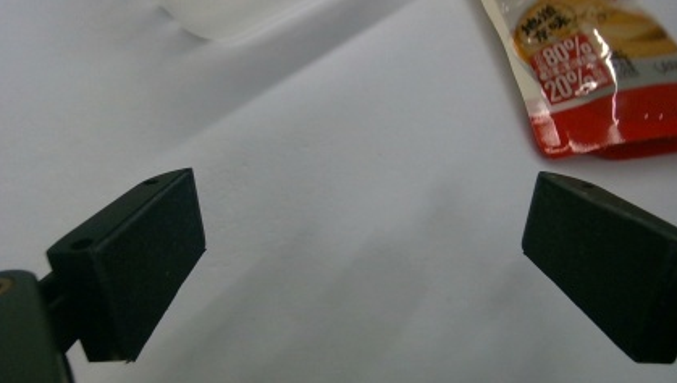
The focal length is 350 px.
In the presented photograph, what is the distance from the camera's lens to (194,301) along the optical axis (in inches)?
4.88

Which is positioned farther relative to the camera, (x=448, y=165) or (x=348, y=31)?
(x=348, y=31)

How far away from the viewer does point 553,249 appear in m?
0.084

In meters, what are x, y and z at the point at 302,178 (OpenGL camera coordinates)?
(-0.015, 0.005, -0.145)

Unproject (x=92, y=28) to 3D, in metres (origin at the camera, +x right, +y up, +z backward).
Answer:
(-0.133, 0.088, -0.188)

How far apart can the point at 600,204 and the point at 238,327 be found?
0.110 metres

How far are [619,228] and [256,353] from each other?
106 mm

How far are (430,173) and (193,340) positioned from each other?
108 millimetres

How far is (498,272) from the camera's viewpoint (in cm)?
12.6

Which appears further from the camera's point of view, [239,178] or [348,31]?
[348,31]

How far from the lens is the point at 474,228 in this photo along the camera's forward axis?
0.134m

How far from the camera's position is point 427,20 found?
0.614ft

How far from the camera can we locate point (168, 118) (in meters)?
0.160

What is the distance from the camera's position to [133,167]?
149 mm

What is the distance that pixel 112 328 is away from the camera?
0.201 ft

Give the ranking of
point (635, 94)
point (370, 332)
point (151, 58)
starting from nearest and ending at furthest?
point (370, 332)
point (635, 94)
point (151, 58)

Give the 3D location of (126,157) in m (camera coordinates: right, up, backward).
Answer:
(-0.092, 0.015, -0.151)

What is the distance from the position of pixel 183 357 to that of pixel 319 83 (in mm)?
127

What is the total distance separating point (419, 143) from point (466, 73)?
0.160ft

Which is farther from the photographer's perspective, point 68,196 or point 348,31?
point 348,31

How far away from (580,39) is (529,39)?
0.021 metres

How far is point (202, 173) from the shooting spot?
0.482ft

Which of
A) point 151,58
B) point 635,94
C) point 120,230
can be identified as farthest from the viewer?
point 151,58
